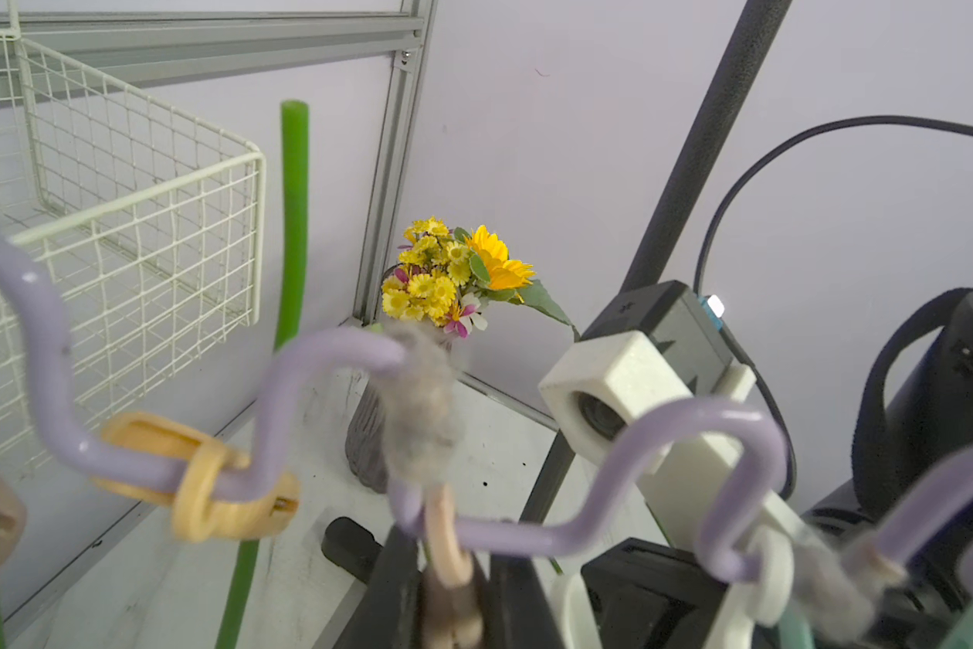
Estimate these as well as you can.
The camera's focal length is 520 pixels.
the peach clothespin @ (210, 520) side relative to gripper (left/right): left
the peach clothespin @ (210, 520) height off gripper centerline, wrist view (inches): up: 0.9
